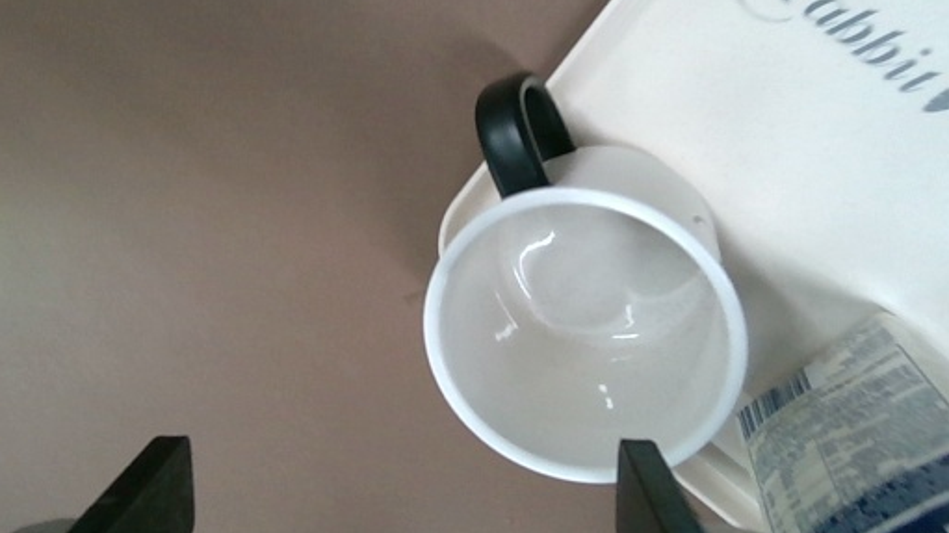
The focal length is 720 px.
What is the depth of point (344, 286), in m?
0.336
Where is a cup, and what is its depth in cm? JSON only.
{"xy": [585, 324], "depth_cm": 30.3}
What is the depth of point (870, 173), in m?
0.256
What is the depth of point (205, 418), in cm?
38.4
